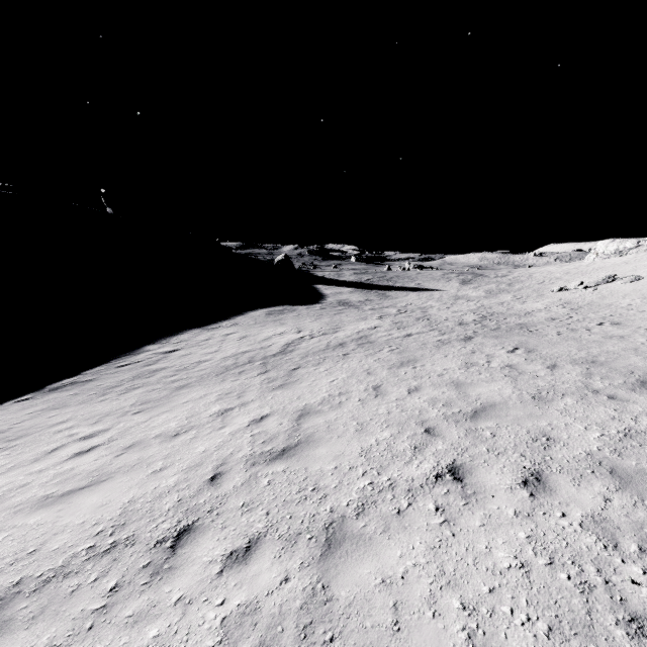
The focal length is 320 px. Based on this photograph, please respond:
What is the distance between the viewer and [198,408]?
9555 millimetres

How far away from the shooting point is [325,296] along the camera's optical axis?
40.3m

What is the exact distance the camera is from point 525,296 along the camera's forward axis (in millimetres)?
27766

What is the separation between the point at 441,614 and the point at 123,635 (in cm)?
324

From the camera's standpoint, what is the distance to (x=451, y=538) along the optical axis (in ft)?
12.8

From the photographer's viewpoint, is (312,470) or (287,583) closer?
(287,583)

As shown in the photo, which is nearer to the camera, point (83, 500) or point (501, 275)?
point (83, 500)

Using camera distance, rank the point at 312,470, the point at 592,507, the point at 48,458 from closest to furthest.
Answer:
the point at 592,507
the point at 312,470
the point at 48,458

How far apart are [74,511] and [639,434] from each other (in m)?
9.74

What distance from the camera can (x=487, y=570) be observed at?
3.45 meters

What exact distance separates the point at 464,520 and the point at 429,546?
0.64 m

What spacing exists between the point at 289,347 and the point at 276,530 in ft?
37.5

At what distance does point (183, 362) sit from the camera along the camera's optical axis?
15.2 m

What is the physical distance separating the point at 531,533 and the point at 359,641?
2.32 m

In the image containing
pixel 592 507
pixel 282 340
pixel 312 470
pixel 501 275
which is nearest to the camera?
pixel 592 507

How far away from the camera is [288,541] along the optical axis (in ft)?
13.9

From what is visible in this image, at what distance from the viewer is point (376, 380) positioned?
9719mm

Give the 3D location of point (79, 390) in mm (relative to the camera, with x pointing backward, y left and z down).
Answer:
(-12625, 9528, 2624)

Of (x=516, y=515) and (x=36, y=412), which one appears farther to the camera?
(x=36, y=412)

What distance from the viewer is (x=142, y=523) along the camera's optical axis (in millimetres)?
5016

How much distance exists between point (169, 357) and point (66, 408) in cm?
537

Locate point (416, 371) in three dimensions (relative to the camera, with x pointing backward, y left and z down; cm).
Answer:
(-1016, -290, 151)

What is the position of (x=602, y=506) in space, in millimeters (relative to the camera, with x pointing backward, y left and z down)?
(-4074, -3508, 2311)
